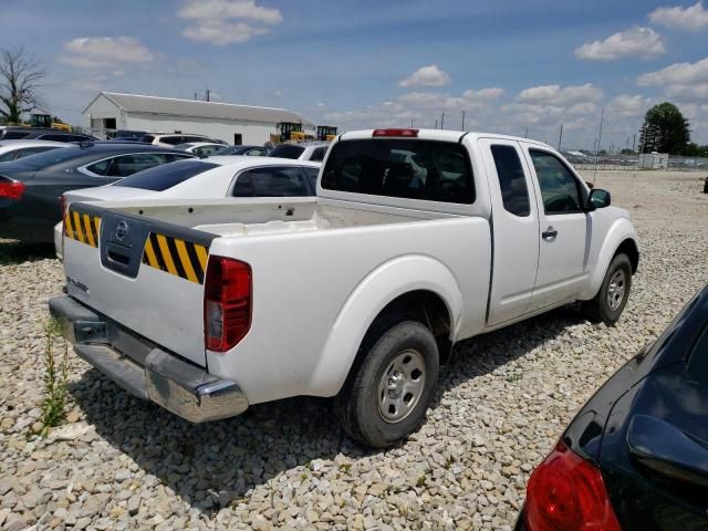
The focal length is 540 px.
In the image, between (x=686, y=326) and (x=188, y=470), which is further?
(x=188, y=470)

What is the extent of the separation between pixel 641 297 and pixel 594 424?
20.0 ft

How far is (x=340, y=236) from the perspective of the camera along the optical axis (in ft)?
9.00

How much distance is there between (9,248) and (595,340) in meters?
8.33

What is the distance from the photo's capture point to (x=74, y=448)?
3223 mm

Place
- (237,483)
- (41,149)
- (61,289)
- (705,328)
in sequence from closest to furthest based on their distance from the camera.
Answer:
1. (705,328)
2. (237,483)
3. (61,289)
4. (41,149)

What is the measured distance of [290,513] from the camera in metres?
2.78

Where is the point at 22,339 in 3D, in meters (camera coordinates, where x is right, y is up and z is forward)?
(-2.91, -0.65, 4.77)

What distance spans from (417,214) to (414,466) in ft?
6.01

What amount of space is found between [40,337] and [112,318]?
217cm

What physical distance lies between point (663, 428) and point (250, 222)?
146 inches

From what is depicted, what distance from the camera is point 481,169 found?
3.81 metres

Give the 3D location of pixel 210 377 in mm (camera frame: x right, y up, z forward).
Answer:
(-654, -512, 2479)

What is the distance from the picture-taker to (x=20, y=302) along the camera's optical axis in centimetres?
576

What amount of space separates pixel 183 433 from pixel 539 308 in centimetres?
294

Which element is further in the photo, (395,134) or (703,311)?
(395,134)

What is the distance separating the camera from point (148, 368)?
2643 millimetres

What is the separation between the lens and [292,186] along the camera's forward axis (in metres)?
7.18

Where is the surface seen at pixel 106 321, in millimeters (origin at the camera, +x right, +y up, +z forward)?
(-1454, -328, 3193)

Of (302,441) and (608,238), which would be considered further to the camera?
(608,238)

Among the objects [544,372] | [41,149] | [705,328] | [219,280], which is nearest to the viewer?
[705,328]

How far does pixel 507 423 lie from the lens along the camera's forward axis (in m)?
3.74

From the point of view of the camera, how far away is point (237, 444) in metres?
3.32
